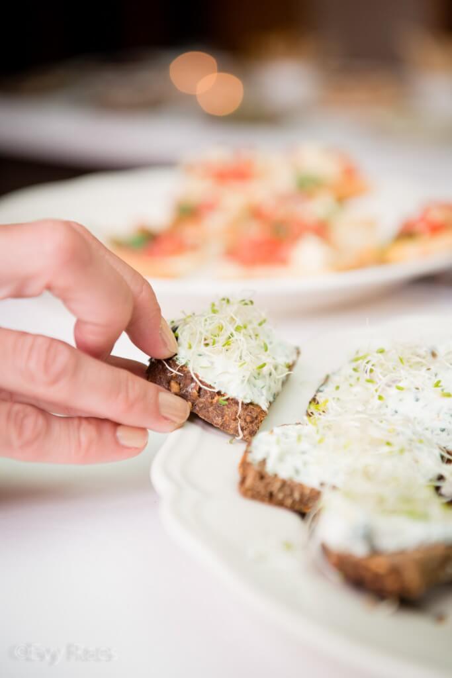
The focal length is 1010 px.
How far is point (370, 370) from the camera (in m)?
0.352
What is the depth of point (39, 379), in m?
0.309
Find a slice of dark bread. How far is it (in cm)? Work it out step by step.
Position in the image: (207, 400)
Endpoints: (149, 365), (257, 430)
Size in pixels = sqrt((257 - 149)^2 + (430 - 365)^2) = 126 px
Physical size: about 4.2 cm
Depth = focal length * physical size / size in pixels = 1010 * 4.2 / 126 = 33.7 cm
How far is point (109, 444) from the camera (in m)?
0.327
